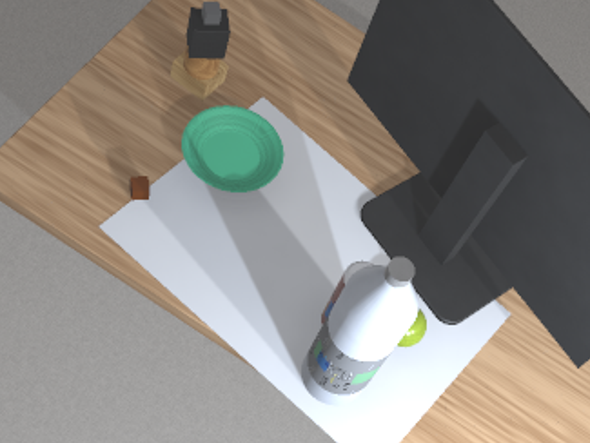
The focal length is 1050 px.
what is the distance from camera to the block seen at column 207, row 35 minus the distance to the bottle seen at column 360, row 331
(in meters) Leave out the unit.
0.28
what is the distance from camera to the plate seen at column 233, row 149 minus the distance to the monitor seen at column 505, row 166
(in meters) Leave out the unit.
0.25
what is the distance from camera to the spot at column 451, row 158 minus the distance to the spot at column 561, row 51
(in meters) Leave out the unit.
-1.35
